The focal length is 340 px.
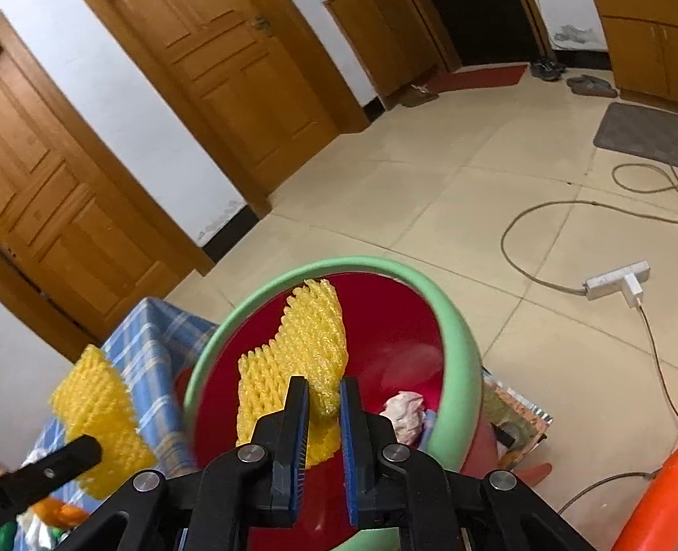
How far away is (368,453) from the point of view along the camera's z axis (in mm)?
75

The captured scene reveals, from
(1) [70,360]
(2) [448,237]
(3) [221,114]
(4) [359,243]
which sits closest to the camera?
(2) [448,237]

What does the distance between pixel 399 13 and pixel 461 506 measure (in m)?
2.75

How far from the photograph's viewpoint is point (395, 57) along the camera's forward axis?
2.05m

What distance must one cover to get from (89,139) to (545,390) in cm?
195.1

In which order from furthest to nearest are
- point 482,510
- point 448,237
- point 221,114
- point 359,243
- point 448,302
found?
point 221,114
point 359,243
point 448,237
point 448,302
point 482,510

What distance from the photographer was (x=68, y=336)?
57.21 inches

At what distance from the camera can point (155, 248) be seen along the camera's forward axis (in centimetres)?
177.1

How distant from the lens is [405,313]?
0.898 ft

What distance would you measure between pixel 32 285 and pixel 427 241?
2.10 m

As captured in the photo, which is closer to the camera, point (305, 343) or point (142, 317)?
point (305, 343)

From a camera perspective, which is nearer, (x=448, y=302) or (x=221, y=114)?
(x=448, y=302)

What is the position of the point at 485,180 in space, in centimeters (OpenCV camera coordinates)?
(53.8, -35.5, 114.5)

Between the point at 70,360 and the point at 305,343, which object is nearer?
the point at 305,343

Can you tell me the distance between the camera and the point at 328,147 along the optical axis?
218.0cm

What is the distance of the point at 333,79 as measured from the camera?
1.90 metres

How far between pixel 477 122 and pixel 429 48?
1214mm

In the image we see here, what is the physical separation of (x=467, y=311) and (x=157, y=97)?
1653mm

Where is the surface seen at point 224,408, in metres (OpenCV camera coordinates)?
(-0.107, 0.124, 0.291)

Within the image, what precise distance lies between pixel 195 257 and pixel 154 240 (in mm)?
300

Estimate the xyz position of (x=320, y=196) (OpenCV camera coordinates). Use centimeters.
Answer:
(-9.2, -40.3, 171.1)

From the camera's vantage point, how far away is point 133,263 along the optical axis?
5.677 feet

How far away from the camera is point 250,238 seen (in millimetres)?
1788
